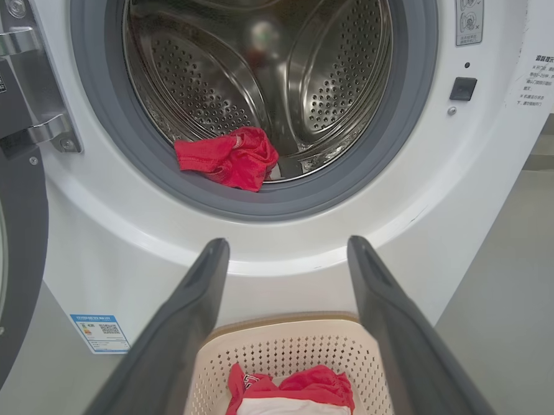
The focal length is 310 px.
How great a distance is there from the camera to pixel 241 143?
400 mm

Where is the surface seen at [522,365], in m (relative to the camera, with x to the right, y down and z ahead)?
(0.436, 0.282, 0.516)

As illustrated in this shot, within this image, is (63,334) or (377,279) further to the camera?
(63,334)

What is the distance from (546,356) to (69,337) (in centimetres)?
86.8

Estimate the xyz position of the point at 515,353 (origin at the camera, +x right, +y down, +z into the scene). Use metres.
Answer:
(0.438, 0.269, 0.535)

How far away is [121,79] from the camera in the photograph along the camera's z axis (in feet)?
0.969

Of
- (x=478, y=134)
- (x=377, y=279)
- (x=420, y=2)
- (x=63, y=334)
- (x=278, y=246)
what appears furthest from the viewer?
(x=63, y=334)

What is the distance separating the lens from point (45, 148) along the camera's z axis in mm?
299

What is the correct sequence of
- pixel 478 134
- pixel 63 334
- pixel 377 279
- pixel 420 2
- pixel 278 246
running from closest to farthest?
pixel 377 279 → pixel 420 2 → pixel 478 134 → pixel 278 246 → pixel 63 334

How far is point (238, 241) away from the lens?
390 millimetres

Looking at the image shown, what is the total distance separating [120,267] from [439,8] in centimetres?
44.2

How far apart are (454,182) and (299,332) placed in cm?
30.3

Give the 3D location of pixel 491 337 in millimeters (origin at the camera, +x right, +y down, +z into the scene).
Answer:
(408, 249, 560)

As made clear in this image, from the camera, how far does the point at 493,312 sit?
23.79 inches

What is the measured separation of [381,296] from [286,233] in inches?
12.24

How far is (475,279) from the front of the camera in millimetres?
674

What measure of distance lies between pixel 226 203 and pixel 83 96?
17.6 cm

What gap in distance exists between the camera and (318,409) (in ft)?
1.299

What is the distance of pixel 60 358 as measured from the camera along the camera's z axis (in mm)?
520

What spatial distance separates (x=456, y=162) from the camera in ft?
1.046

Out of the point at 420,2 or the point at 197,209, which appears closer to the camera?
the point at 420,2

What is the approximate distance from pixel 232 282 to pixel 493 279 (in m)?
0.619
